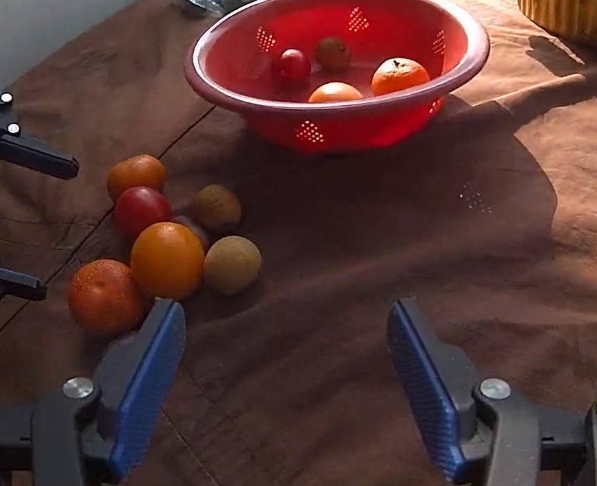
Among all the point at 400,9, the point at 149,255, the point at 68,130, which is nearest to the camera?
the point at 149,255

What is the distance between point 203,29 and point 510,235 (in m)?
0.385

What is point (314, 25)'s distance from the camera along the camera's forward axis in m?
0.312

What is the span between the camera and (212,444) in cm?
15.3

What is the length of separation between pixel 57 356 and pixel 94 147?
0.564 ft

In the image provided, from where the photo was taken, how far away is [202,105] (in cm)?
30.8

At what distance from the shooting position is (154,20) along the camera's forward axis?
0.460m

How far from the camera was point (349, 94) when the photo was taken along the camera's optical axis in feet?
0.760

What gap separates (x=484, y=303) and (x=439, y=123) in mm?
130

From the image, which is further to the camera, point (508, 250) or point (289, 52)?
point (289, 52)

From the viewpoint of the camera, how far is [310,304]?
18.3 centimetres

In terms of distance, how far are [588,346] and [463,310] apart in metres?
0.062

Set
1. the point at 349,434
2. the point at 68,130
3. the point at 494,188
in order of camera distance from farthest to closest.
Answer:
the point at 68,130, the point at 494,188, the point at 349,434

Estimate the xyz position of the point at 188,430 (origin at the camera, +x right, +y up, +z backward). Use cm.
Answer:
(-4.4, -7.8, -15.8)

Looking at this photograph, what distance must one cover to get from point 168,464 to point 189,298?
8.0 centimetres

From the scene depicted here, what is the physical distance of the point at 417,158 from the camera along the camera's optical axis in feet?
0.776

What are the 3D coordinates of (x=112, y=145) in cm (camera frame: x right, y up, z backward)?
(-14.1, 7.2, -28.8)

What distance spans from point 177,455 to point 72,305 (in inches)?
3.30

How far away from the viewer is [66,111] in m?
0.337

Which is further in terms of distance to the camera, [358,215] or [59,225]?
[59,225]

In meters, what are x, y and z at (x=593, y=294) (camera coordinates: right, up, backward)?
(0.140, -0.028, -0.163)

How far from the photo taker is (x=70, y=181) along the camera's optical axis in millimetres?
267

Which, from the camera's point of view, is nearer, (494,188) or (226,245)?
(226,245)
